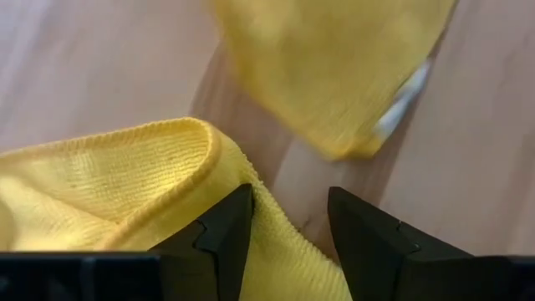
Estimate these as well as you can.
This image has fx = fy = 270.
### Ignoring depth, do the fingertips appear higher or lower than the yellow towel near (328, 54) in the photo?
lower

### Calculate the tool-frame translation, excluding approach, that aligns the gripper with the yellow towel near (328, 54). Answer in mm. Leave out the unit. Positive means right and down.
[13, -55]

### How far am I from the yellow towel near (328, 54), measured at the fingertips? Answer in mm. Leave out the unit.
59

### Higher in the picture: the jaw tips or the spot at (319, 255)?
the jaw tips

